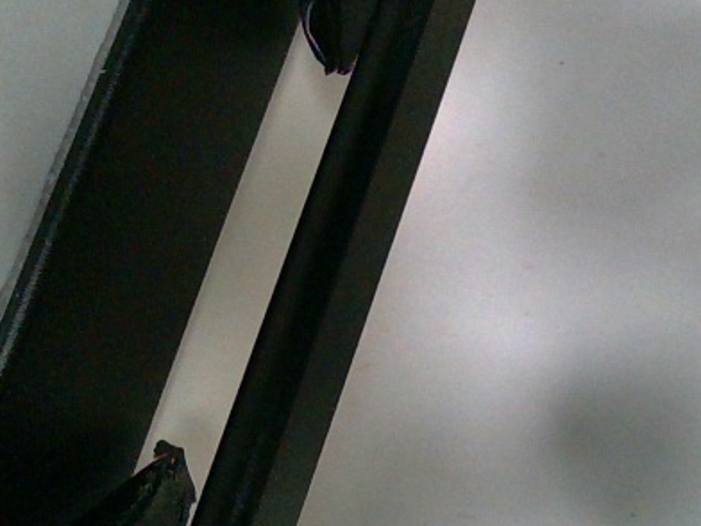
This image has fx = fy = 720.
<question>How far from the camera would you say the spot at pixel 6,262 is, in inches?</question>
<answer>3.6</answer>
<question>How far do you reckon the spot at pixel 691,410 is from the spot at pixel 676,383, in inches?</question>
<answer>0.4</answer>
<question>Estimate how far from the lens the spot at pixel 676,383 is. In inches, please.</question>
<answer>8.5</answer>
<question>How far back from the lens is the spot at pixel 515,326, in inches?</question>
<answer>9.5</answer>
